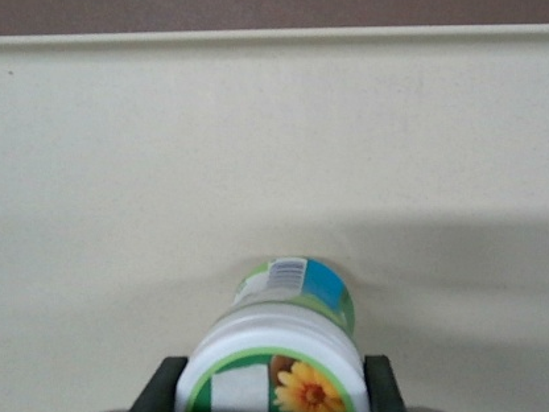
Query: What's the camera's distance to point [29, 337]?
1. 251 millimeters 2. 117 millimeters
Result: 1.
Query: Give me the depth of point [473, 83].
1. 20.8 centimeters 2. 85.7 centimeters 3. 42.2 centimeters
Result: 1.
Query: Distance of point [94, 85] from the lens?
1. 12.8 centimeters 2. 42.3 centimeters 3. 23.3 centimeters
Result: 3.
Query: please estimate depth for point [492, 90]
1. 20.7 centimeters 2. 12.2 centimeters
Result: 1.
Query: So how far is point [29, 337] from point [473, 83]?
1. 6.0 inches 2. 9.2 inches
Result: 2.
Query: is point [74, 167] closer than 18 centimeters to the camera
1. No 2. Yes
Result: 1.
